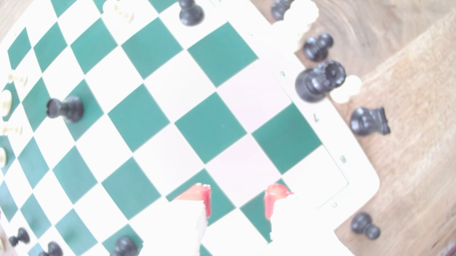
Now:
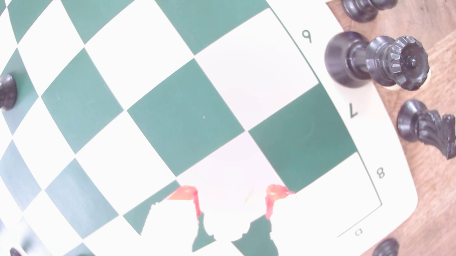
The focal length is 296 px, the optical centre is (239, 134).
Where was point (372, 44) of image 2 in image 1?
[315, 70]
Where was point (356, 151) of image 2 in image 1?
[322, 144]
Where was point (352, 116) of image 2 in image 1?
[316, 121]
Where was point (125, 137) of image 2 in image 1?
[171, 140]
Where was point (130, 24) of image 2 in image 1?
[175, 69]
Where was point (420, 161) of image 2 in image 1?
[375, 151]
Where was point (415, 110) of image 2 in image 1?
[361, 113]
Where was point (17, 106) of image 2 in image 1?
[83, 120]
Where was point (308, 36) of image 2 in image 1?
[283, 75]
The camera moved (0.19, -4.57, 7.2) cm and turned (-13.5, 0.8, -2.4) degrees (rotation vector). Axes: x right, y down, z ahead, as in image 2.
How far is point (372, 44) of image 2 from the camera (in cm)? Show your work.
Match in image 1: (315, 70)
Lens distortion: too large to triangulate
Estimated depth ≈ 8.3 cm
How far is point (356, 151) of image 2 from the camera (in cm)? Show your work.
Match in image 1: (322, 144)
Lens distortion: too large to triangulate
Estimated depth ≈ 12.7 cm
